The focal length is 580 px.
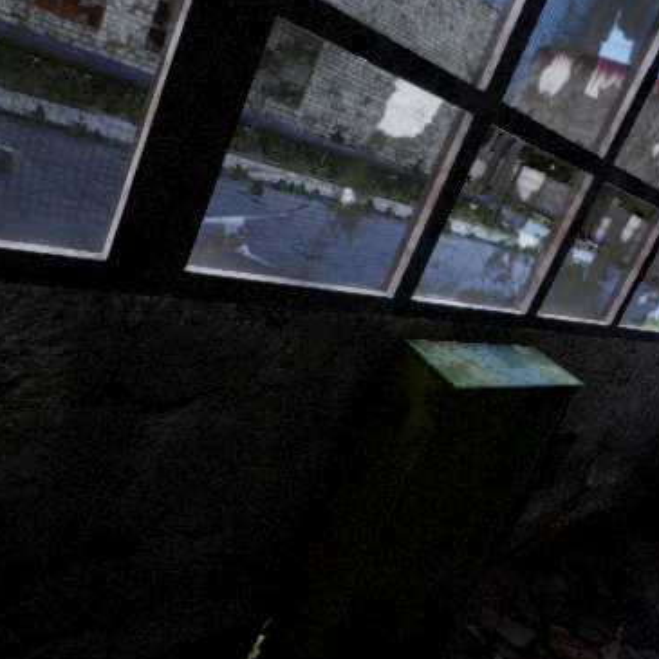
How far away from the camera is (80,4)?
2413cm

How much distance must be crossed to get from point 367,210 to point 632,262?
1624 centimetres

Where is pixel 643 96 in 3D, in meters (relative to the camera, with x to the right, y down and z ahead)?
(2.07, -1.53, 3.35)

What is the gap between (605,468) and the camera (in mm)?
6292

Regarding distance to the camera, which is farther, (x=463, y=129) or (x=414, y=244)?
(x=414, y=244)

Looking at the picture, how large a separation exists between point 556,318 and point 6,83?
1693 centimetres

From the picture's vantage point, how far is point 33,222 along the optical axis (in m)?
9.43

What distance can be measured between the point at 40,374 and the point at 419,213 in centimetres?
183

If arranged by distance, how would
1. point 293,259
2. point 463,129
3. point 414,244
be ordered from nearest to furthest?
point 463,129
point 414,244
point 293,259

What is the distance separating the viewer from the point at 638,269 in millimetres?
4513

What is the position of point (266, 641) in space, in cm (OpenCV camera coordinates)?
(-34, 194, 410)

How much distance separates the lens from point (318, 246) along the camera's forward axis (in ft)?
46.2

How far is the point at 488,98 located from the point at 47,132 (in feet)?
45.6

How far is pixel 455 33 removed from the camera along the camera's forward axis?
2929cm

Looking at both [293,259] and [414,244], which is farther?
[293,259]

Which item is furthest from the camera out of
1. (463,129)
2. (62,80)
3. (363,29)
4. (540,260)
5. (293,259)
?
(62,80)

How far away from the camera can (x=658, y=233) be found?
437cm

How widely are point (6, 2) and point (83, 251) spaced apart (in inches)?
932

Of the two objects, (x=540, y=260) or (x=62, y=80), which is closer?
(x=540, y=260)

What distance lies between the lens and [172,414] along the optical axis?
279 centimetres

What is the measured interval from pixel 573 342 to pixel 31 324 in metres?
3.70

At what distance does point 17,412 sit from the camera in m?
2.43

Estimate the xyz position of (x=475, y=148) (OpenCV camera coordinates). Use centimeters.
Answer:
(78, -97, 288)
